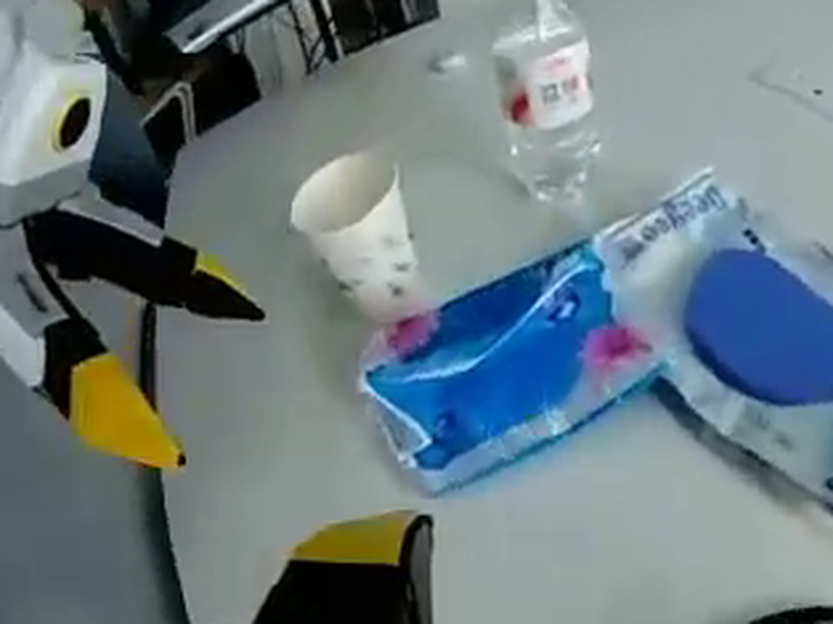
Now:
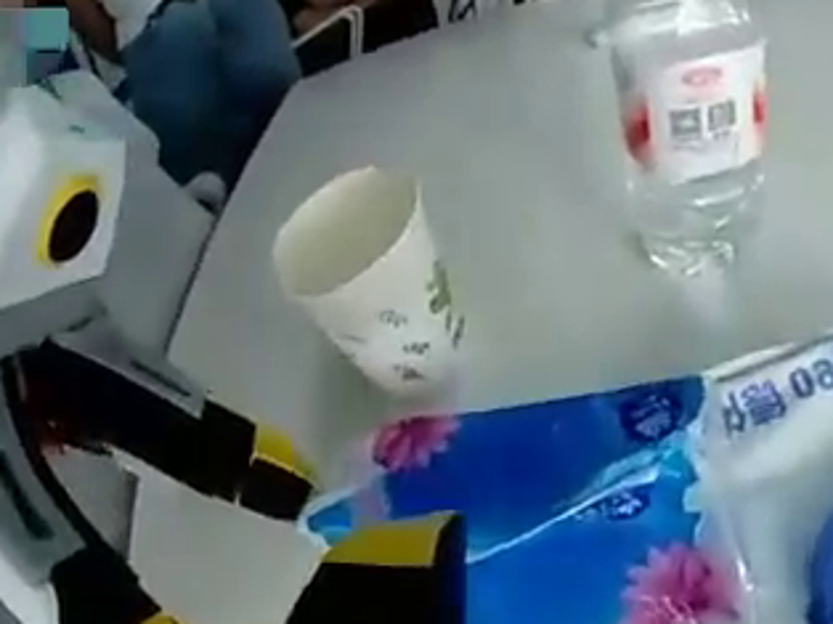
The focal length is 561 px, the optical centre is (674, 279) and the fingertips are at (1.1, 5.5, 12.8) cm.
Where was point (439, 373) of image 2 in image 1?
[413, 289]
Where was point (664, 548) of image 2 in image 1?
[596, 328]
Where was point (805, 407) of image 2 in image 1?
[655, 244]
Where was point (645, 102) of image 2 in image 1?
[524, 84]
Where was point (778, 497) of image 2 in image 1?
[654, 294]
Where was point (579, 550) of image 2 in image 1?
[542, 340]
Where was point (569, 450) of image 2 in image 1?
[516, 299]
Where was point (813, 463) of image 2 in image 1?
[670, 271]
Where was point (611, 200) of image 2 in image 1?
[491, 167]
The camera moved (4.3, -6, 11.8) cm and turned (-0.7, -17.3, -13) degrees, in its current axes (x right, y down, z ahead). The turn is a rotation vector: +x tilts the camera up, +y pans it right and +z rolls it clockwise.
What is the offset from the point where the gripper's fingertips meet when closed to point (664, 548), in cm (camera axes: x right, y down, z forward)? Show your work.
Same point in image 1: (596, 328)
Lens distortion: too large to triangulate
Estimated depth ≈ 15.1 cm
Right of the camera ≈ -0.3 cm
Down from the camera ≈ 7.9 cm
Offset = (right, down, depth) - fingertips = (-0.3, 7.9, 15.1) - (1.1, 5.5, 12.8) = (-1.4, 2.4, 2.3) cm
Is that point where the fingertips would close? no
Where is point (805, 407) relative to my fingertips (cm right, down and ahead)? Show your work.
Same point in image 1: (655, 244)
Lens distortion: small
With the camera's turn undone = (655, 244) rotated by (0.7, 17.3, 13) degrees = (836, 252)
Parallax in y = 252 - 407 = -155 px
Pixels from centre = 252 - 279 = -27 px
Depth = (focal length · move down - pixels from centre · move ahead) / parallax = (561 · (-6) - (-27) · 11.8) / (-155) = (-3366 - (-318.6)) / (-155) = -3047.4 / (-155) = 19.7 cm
Right of the camera ≈ 4.8 cm
Down from the camera ≈ 4.7 cm
Offset = (right, down, depth) - fingertips = (4.8, 4.7, 19.7) - (1.1, 5.5, 12.8) = (3.7, -0.8, 6.9) cm
Is that point where the fingertips would close? no
